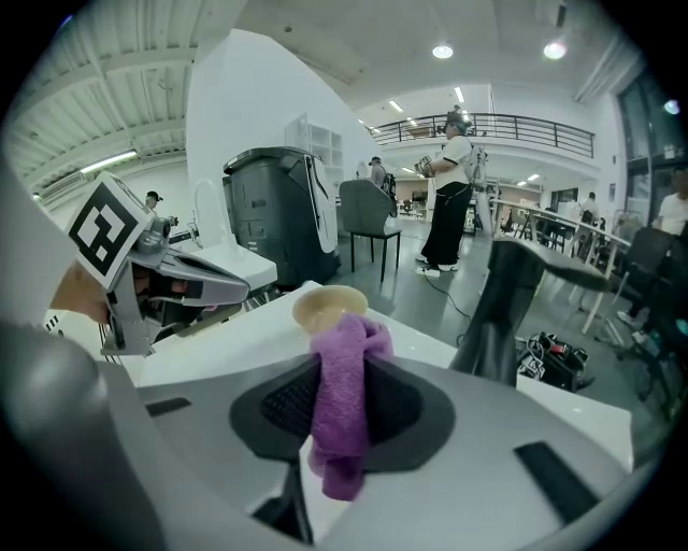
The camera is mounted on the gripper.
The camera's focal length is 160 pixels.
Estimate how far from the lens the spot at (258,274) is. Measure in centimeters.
43 centimeters.
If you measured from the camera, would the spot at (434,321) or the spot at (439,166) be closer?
The spot at (434,321).
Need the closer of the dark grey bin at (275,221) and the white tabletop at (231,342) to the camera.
The white tabletop.
